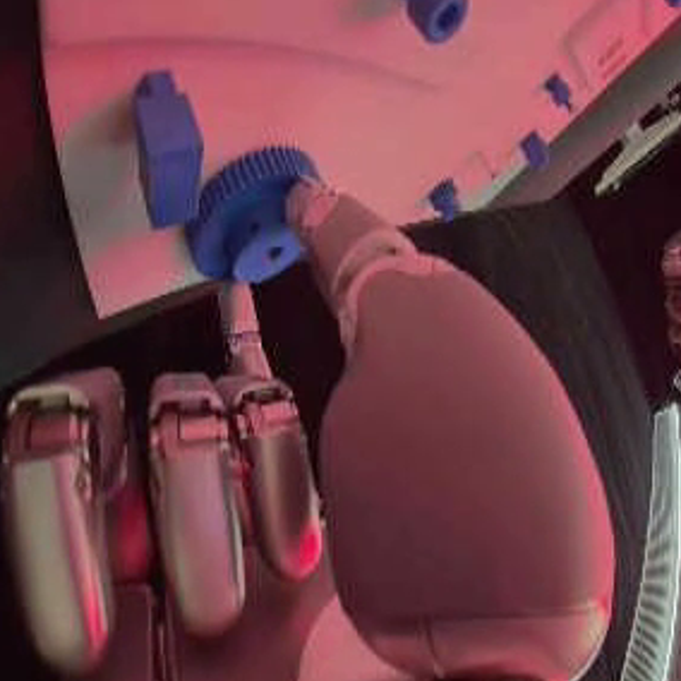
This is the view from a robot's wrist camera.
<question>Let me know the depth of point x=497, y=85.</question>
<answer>Somewhere near 14.3 cm.</answer>
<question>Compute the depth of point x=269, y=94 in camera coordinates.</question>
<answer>I'd estimate 8.8 cm.</answer>
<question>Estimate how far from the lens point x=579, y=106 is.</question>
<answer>Approximately 22.7 cm.</answer>
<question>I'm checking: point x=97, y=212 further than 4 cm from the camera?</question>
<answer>yes</answer>
